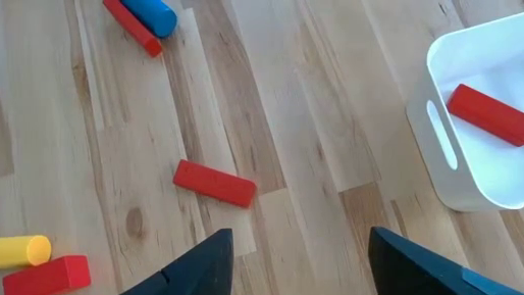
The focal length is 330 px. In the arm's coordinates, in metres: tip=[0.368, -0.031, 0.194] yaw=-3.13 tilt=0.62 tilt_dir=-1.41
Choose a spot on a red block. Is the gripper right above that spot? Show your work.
Red block: at (496, 117)
Where the gripper would land: (307, 260)
Offset right in the image ≈ 0.176 m
Offset up in the image ≈ 0.126 m
Image right, in the arm's axes = (cos(yaw), sin(yaw)) = (cos(-3.13), sin(-3.13)) = (-1.000, -0.012)
Image up, in the arm's axes = (-sin(yaw), cos(yaw)) = (0.012, -1.000)
Move = offset right * image right + offset up * image up = 0.176 * (-1.000, -0.012) + 0.126 * (0.012, -1.000) = (-0.174, -0.128) m
Goal = tip + move = (0.368, -0.031) + (-0.174, -0.128) = (0.194, -0.159) m
Length of the move = sqrt((-0.174)^2 + (-0.128)^2) = 0.216 m
Lined up (within 0.02 m)? 0.216 >= 0.02, so no
